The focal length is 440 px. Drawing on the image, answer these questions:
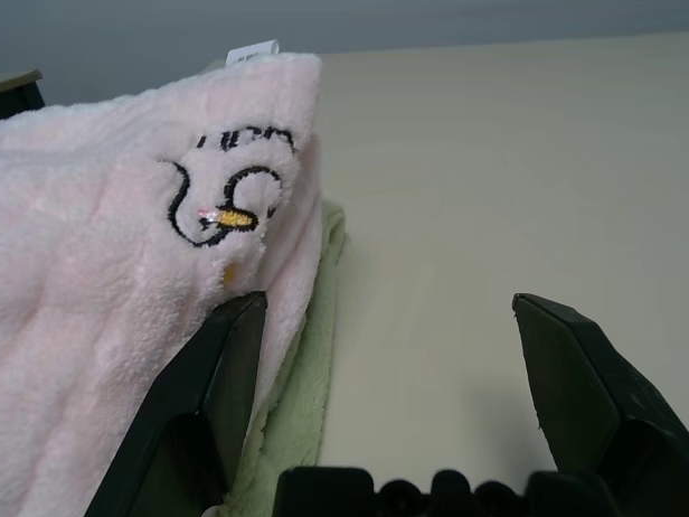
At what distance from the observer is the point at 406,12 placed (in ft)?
2.611

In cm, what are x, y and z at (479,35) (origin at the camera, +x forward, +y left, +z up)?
(79.7, -24.5, 40.6)

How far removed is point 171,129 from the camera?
0.127 m

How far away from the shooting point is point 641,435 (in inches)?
2.74

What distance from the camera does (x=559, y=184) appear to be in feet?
0.959

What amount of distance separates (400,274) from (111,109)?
0.140 meters

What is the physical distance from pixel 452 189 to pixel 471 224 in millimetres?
49

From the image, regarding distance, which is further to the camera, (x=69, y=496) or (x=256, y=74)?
(x=256, y=74)

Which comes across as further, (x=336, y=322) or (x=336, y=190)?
(x=336, y=190)

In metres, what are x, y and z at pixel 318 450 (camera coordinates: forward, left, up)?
(0.142, 0.009, -0.062)

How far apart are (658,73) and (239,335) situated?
645mm

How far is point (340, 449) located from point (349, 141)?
295 millimetres

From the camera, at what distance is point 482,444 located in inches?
5.48

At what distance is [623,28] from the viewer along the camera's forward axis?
30.01 inches

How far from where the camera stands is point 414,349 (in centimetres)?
17.6

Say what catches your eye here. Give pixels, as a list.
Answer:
- folded towel (114, 316)

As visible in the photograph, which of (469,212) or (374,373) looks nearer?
(374,373)

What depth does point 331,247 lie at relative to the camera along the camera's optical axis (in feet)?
0.721
